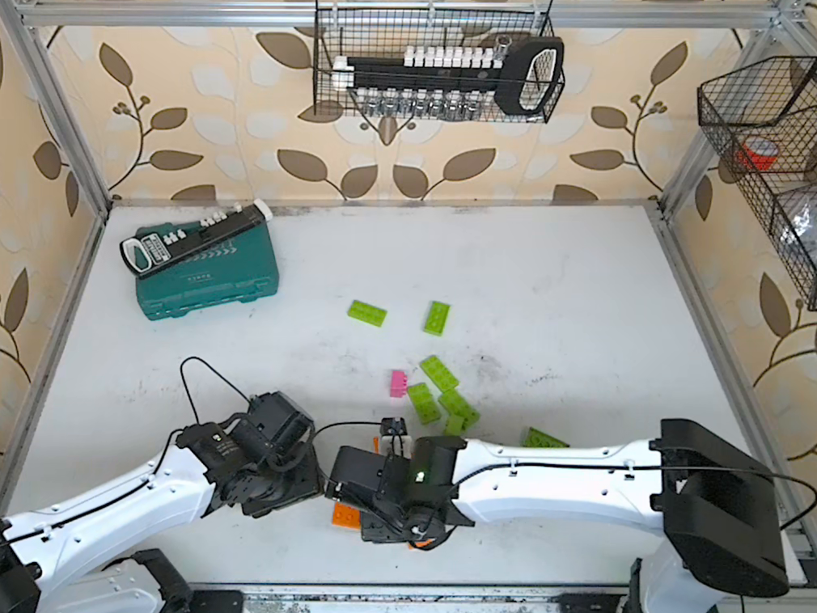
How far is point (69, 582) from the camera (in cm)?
46.6
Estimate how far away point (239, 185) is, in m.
1.233
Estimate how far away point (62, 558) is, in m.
0.452
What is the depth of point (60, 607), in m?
0.519
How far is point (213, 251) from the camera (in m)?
1.078
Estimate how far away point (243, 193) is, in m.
1.244
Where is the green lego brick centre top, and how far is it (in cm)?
(434, 368), 99.3 cm
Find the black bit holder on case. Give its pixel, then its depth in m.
(140, 251), 1.071 m
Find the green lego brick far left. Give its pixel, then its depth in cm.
(374, 315), 105.6 cm
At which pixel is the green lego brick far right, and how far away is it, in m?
(436, 321), 1.047 m
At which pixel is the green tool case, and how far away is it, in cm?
(223, 256), 107.9 cm
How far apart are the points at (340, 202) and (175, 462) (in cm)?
77.1
